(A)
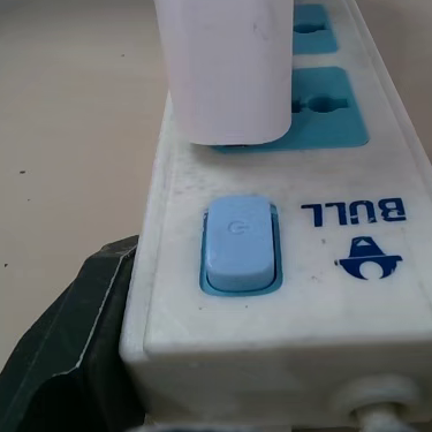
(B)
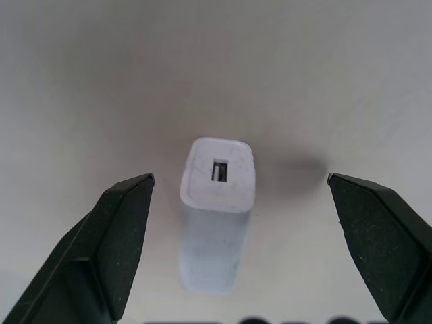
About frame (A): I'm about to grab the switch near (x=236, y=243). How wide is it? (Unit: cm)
1.2 cm
